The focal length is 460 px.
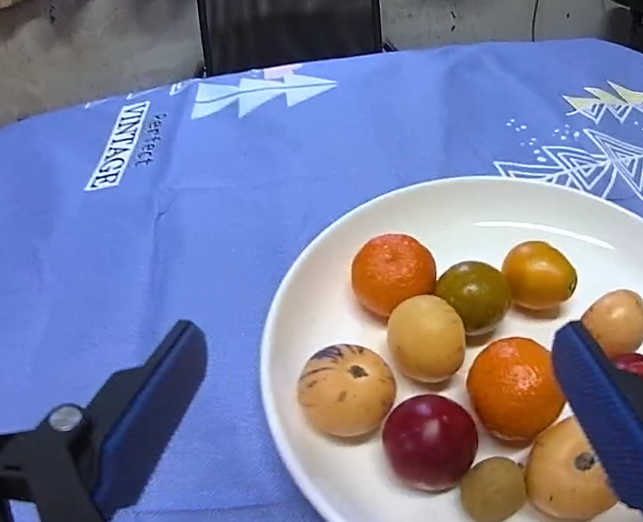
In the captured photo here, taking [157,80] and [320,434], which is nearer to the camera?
[320,434]

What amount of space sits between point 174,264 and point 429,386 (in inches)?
7.20

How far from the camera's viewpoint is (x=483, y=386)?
0.571 feet

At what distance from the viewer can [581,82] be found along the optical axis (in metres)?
0.434

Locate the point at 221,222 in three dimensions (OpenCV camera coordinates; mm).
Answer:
(-73, -27, 329)

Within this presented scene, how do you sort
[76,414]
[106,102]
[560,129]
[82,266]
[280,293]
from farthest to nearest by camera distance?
[106,102] > [560,129] > [82,266] > [280,293] > [76,414]

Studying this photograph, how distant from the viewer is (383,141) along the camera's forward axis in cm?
39.1

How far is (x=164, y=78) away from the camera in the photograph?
3.871 feet

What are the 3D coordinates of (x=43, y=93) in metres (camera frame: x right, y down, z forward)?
(-0.853, -0.458, 1.134)

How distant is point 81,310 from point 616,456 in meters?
0.297

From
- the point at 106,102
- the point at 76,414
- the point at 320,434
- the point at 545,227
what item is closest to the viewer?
the point at 76,414

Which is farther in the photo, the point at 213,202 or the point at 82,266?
the point at 213,202

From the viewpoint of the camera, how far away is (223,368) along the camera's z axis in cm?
24.3

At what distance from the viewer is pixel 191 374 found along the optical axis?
0.107 meters

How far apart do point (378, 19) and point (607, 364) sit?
107.2 cm

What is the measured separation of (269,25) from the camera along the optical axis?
0.956m

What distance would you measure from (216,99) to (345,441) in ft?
1.284

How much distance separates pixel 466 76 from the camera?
468mm

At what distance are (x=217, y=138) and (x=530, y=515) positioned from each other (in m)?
0.386

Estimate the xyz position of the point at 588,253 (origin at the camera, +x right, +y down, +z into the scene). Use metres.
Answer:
(0.171, 0.000, 0.262)

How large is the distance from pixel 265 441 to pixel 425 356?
0.286 ft

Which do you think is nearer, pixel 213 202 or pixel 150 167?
pixel 213 202

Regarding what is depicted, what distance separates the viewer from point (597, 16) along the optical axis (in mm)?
1203
